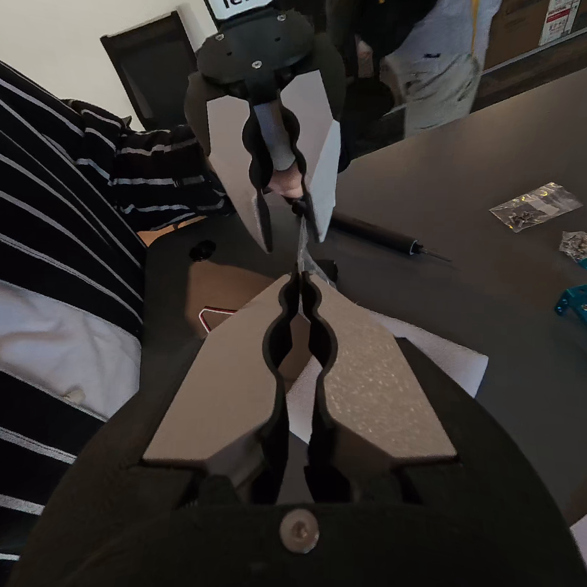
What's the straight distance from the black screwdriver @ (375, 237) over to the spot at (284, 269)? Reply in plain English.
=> Best guess: 9.9 cm.
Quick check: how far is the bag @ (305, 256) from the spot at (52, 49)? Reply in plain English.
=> My estimate is 245.1 cm.
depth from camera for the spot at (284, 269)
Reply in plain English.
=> It's roughly 35.0 cm from the lens.
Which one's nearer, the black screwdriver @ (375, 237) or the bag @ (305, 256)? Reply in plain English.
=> That would be the bag.
